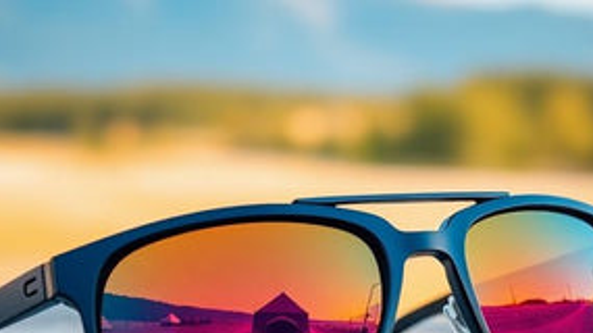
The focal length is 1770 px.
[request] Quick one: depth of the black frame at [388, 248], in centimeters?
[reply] From the lens, the black frame at [388, 248] is about 38.2 centimeters away.
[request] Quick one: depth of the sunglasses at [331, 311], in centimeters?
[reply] From the lens, the sunglasses at [331, 311] is about 37.6 centimeters away.
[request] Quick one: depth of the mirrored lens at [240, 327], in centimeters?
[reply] From the lens, the mirrored lens at [240, 327] is about 36.3 centimeters away.
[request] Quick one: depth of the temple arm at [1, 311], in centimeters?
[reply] From the lens, the temple arm at [1, 311] is about 38.5 centimeters away.
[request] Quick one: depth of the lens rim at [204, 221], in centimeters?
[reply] From the lens, the lens rim at [204, 221] is about 36.6 centimeters away.
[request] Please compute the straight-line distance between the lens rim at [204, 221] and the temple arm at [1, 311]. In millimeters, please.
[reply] Taking depth into account, the lens rim at [204, 221] and the temple arm at [1, 311] are 53 millimeters apart.
